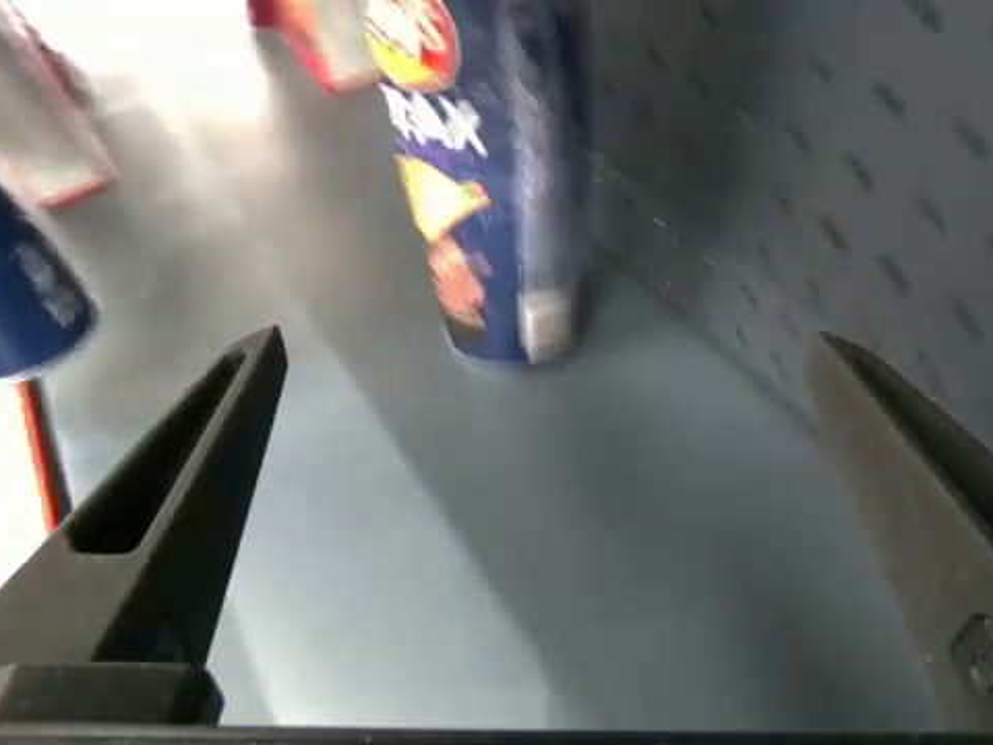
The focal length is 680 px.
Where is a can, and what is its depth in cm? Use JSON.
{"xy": [478, 58], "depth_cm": 21.2}
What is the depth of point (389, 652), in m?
0.266
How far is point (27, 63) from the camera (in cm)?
37.8
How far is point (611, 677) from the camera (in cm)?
25.5
